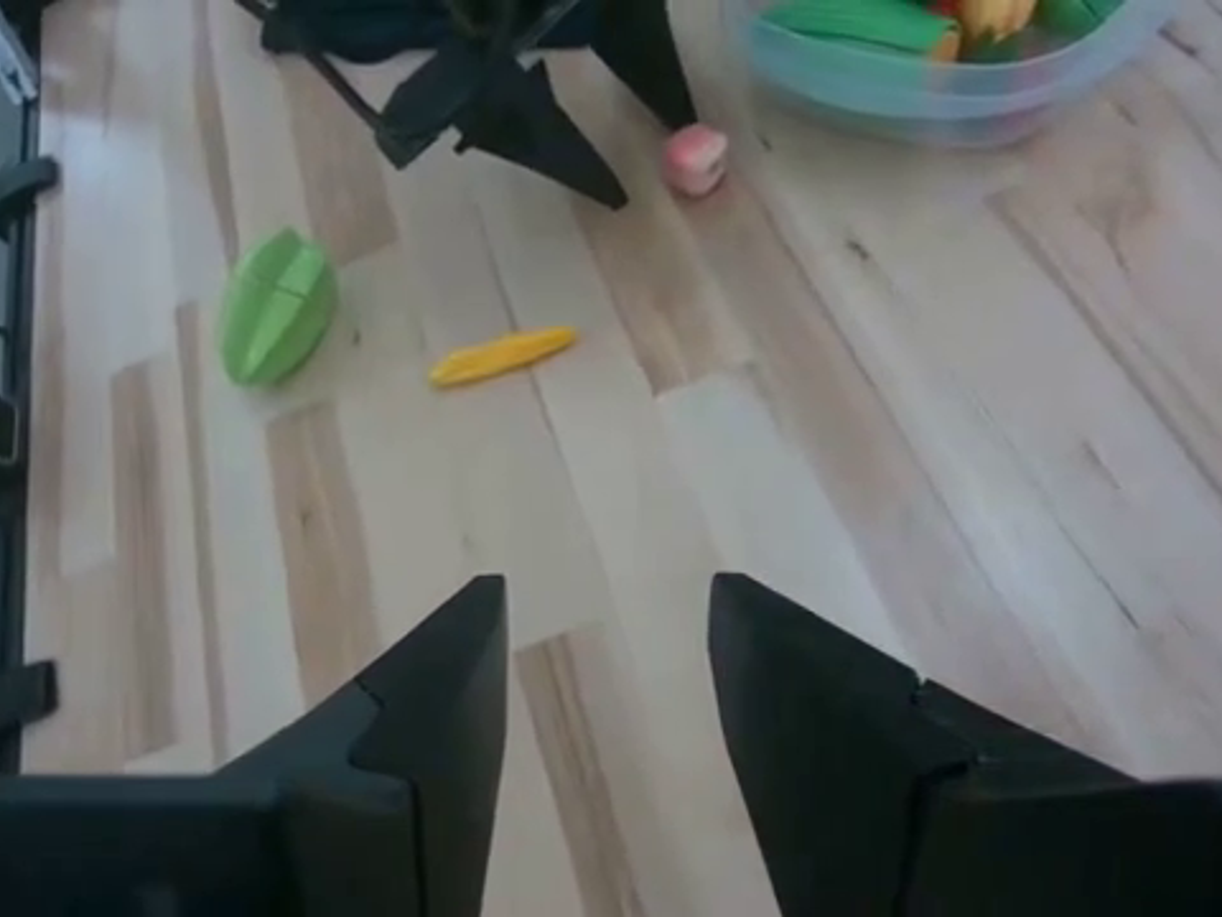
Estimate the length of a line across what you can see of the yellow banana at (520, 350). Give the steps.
Actual size ≈ 6.8 cm
Opposite edges: (432, 375), (577, 334)
Size in pixels = √((577 − 432)² + (375 − 334)²) = 151 px
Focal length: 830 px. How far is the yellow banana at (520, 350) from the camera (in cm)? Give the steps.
Distance = focal length × actual size ÷ size in pixels = 830 × 6.8 ÷ 151 = 37.4 cm
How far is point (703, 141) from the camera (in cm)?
36.7
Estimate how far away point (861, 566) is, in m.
0.293
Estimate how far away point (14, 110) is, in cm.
61.2
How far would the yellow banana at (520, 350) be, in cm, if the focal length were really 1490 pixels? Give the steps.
Distance = focal length × actual size ÷ size in pixels = 1490 × 6.8 ÷ 151 = 67.1 cm
